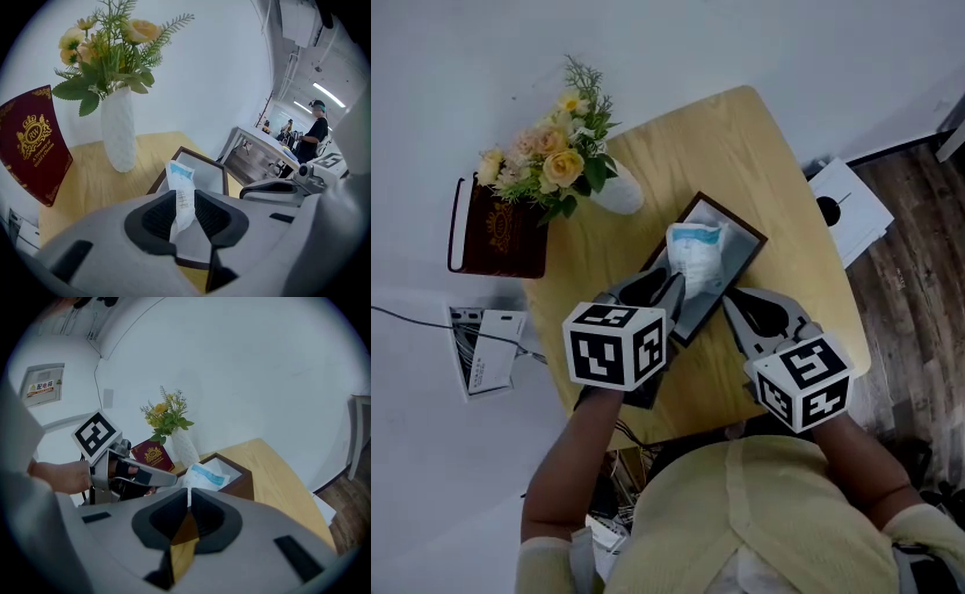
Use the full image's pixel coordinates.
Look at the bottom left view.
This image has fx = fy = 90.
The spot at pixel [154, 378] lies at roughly 455 mm from the camera.
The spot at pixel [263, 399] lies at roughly 299 mm from the camera.
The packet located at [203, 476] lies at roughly 202 mm from the camera.
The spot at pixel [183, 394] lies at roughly 432 mm from the camera.
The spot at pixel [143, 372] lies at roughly 466 mm from the camera.
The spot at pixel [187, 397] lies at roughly 429 mm from the camera.
